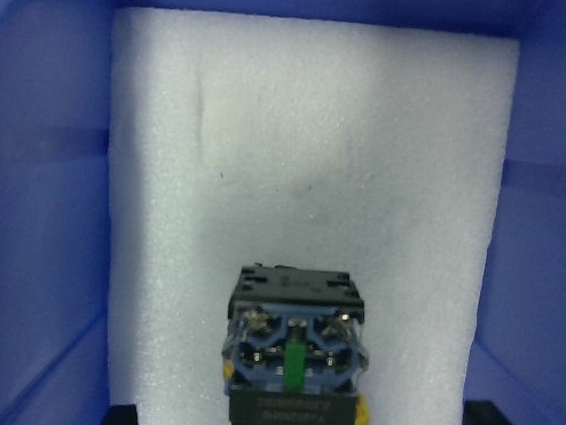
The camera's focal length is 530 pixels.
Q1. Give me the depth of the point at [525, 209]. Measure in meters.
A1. roughly 0.215 m

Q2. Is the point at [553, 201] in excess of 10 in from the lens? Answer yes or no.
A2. no

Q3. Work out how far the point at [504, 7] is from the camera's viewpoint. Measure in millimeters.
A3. roughly 216 mm

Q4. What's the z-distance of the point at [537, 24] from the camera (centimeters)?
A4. roughly 21.7 cm

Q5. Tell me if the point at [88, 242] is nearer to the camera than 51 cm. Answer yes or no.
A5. yes

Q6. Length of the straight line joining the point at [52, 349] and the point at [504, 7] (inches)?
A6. roughly 8.5 in

